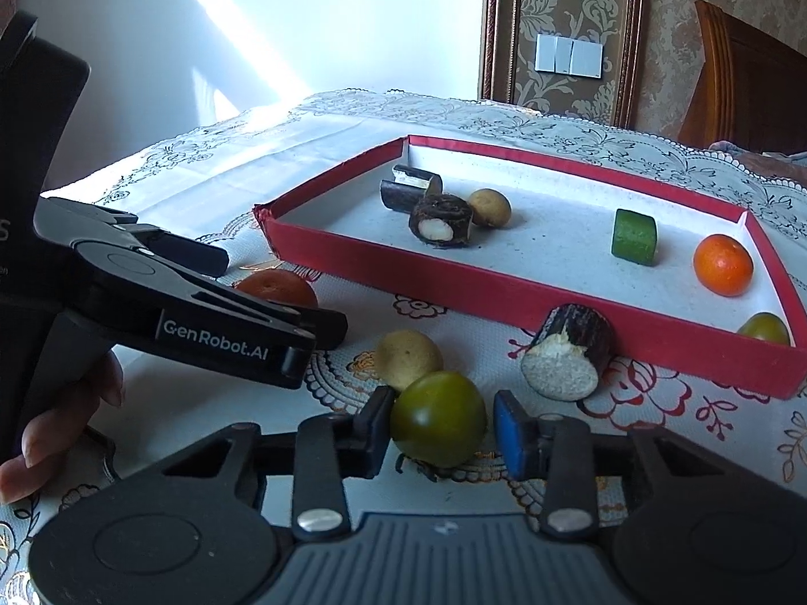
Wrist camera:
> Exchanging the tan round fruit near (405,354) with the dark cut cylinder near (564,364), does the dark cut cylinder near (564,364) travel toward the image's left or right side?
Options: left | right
left
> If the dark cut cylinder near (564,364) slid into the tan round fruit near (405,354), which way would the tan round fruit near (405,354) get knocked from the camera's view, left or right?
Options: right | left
left
